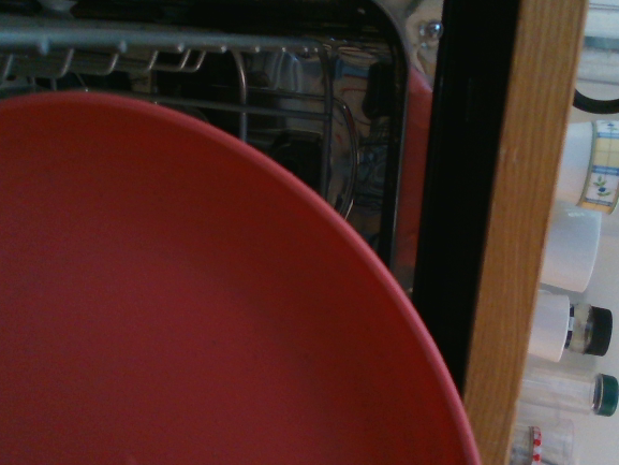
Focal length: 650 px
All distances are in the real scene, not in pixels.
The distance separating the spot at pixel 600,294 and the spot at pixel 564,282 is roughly 29.6 centimeters.
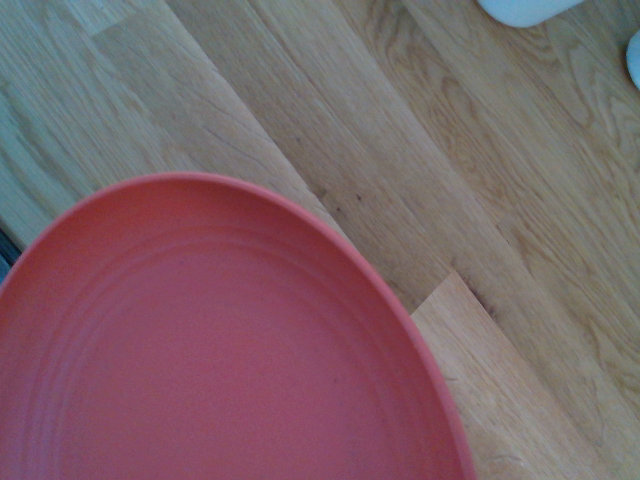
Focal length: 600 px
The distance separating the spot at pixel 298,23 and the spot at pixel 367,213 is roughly 13.5 centimeters.
